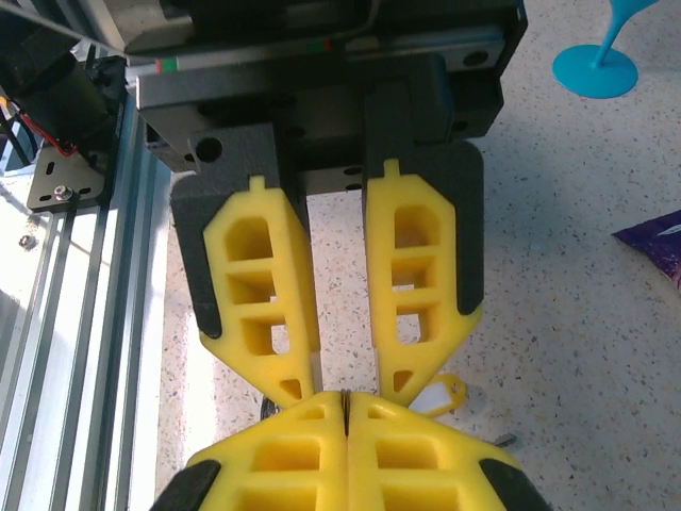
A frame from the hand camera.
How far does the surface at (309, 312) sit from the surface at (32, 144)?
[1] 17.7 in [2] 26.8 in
1
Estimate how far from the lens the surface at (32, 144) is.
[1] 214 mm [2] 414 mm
2
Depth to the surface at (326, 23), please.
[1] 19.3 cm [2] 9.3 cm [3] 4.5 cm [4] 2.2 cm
2
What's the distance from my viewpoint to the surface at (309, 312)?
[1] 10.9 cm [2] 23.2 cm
1
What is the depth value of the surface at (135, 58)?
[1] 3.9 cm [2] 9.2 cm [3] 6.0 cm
2
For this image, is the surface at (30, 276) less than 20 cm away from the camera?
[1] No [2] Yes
1
